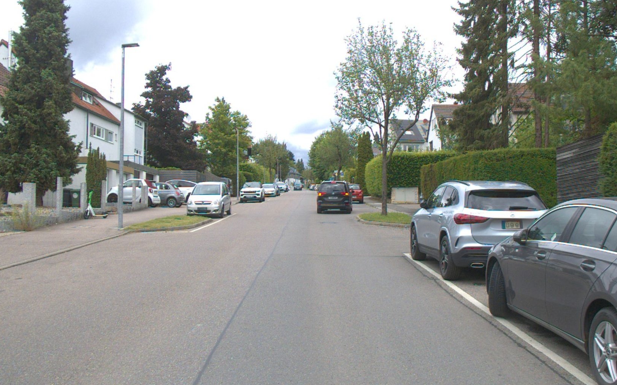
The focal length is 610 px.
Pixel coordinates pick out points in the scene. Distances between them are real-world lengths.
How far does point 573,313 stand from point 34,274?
924 cm

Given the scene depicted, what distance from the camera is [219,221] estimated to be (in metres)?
25.6

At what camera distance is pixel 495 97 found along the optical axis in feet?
87.0

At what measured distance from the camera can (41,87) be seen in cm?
2438

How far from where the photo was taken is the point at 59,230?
19.9 m

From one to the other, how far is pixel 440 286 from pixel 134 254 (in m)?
7.51

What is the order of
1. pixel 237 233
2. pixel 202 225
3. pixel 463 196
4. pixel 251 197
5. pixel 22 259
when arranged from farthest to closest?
pixel 251 197, pixel 202 225, pixel 237 233, pixel 22 259, pixel 463 196

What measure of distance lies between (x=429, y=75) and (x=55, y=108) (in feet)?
50.0

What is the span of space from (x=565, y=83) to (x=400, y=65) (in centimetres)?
588

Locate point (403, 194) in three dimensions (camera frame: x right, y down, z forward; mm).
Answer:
(7271, 164, 46515)

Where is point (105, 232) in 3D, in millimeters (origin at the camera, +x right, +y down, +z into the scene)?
(-6406, 1213, 19295)

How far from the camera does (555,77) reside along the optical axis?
66.9 feet

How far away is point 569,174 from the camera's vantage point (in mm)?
14467

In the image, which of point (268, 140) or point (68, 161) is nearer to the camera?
point (68, 161)

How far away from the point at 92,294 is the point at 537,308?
19.7 feet

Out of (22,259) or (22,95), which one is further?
(22,95)

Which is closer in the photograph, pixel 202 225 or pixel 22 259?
pixel 22 259

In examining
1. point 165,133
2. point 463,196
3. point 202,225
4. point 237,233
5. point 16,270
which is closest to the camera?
point 463,196

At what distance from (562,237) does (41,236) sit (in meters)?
16.2

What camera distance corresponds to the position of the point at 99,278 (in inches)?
407

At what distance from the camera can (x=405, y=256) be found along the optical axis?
43.7 ft

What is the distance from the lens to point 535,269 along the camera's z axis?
610cm

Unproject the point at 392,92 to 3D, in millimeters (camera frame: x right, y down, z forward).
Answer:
(3273, -3706, 23562)
